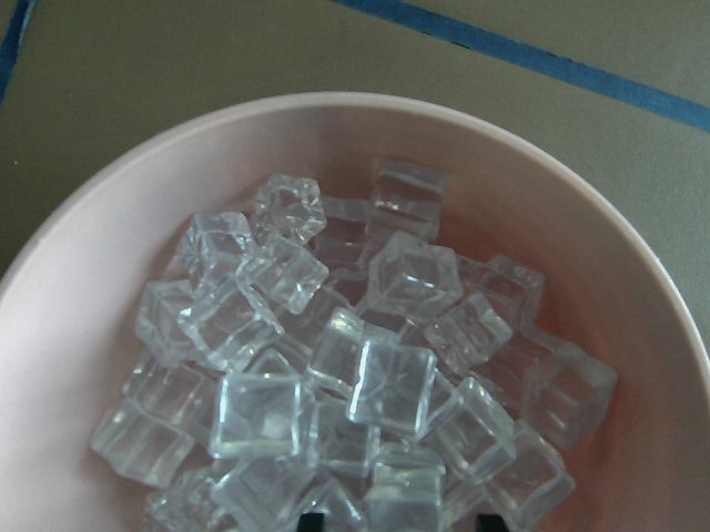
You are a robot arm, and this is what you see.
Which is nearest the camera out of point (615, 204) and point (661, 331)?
Point (661, 331)
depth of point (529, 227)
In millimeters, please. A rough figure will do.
161mm
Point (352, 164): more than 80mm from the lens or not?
Yes
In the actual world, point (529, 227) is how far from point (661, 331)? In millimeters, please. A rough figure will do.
47mm
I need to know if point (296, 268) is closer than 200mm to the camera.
Yes
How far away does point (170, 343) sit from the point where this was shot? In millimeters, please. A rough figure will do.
176mm
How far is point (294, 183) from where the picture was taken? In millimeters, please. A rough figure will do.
176mm
